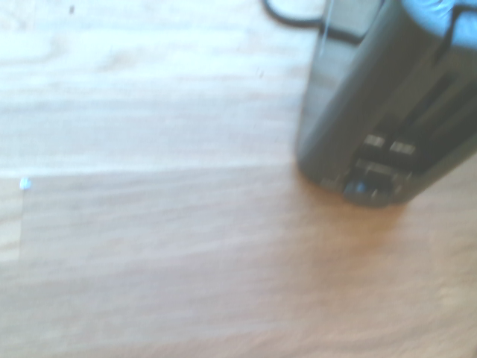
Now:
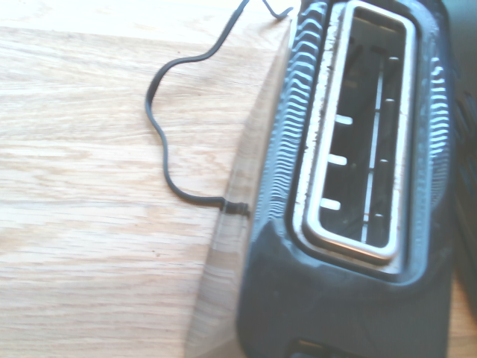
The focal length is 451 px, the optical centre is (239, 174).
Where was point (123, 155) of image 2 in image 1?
out of view
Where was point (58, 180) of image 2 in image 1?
[162, 8]
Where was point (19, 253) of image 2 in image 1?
[135, 72]
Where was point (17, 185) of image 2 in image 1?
[126, 12]
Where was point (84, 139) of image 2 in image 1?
out of view
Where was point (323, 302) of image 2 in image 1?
out of view
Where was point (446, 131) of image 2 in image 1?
out of view
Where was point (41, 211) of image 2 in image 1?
[150, 35]
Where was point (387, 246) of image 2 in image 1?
out of view
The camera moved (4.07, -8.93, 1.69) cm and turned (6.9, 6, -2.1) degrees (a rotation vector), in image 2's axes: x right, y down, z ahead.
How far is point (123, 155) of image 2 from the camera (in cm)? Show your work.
Same point in image 1: out of view, so can't triangulate
Depth by eye ≈ 34.4 cm
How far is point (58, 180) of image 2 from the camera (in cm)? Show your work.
Same point in image 1: (162, 8)
Lens distortion: small
With the camera's turn undone = (162, 8) rotated by (-6.9, -6, 2.1) degrees = (121, 61)
Shift in y = 61 − 180 = -119 px
Pixels from centre = 61 − 174 = -113 px
Depth = (focal length × move down − pixels from centre × move ahead) ÷ shift = (451 × (-8.93) − (-113) × 1.69) ÷ (-119) = (-4027.43 − (-190.97)) ÷ (-119) = -3836.46 ÷ (-119) = 32.2 cm
